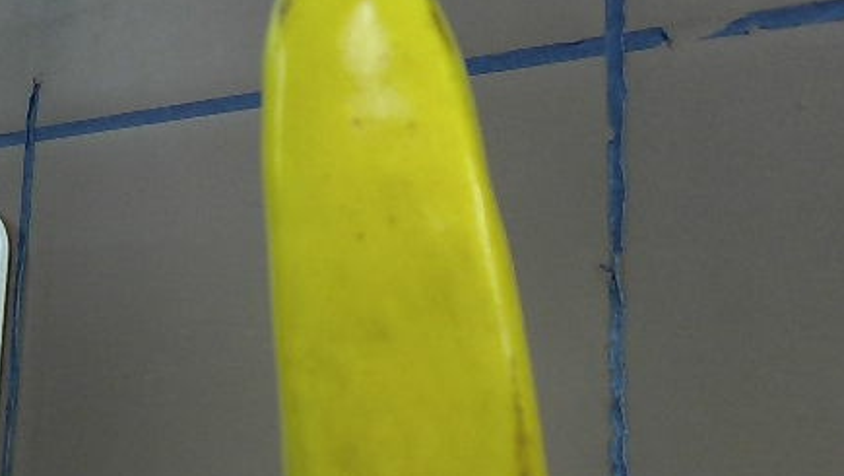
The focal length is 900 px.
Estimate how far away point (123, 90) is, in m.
0.588
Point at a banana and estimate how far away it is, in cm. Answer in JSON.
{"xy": [416, 471], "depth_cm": 12.3}
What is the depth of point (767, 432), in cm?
38.9
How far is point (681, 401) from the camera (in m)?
0.406
